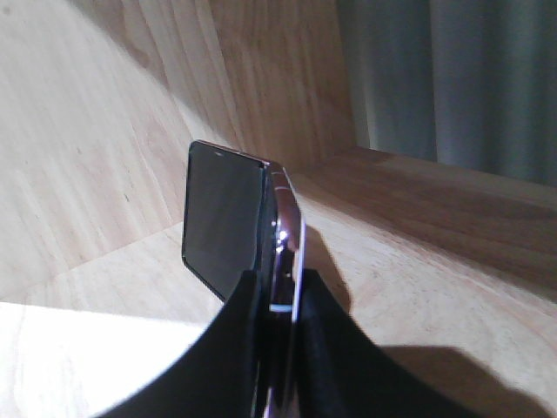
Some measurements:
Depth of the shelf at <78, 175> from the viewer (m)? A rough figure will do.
Somewhere near 0.27m.
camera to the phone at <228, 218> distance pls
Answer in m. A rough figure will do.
It's about 0.21m away.
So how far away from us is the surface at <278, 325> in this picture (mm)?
The surface at <278, 325> sits about 97mm away.
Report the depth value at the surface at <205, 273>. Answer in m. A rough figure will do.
About 0.23m.
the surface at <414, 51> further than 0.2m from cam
yep
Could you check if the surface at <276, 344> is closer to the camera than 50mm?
nope
